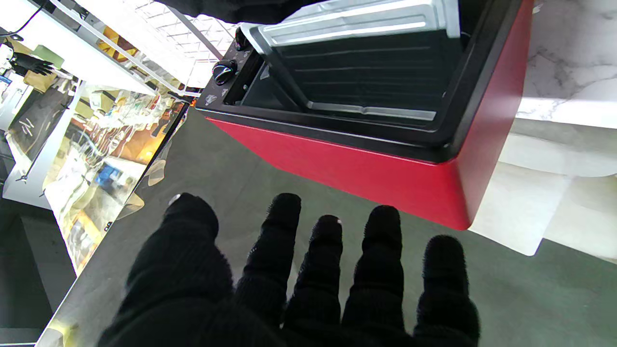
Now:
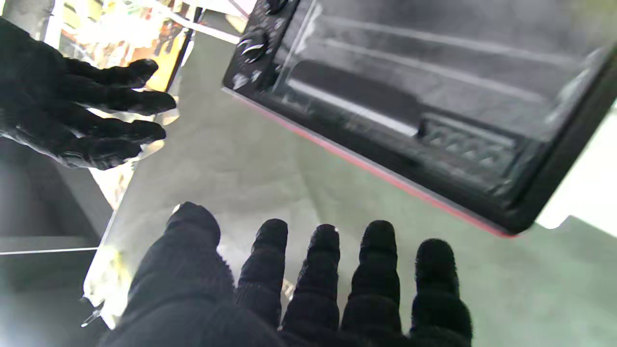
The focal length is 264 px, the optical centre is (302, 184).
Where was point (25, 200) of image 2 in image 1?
out of view
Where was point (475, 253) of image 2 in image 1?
hidden
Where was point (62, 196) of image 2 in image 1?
[26, 282]
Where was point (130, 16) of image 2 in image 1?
[137, 107]
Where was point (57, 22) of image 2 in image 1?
[69, 113]
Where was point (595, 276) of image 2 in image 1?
[590, 305]
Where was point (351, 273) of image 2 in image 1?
hidden
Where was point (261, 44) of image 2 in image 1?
[231, 69]
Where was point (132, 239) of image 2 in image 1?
[88, 311]
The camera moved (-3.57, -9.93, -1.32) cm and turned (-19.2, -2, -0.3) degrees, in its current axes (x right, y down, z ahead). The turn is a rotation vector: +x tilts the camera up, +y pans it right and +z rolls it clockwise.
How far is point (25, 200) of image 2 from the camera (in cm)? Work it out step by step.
Same point in image 1: out of view, so can't triangulate
Depth ~ 338.8 cm
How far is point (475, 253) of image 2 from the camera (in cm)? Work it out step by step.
Same point in image 1: hidden, so can't triangulate
Depth ~ 51.8 cm
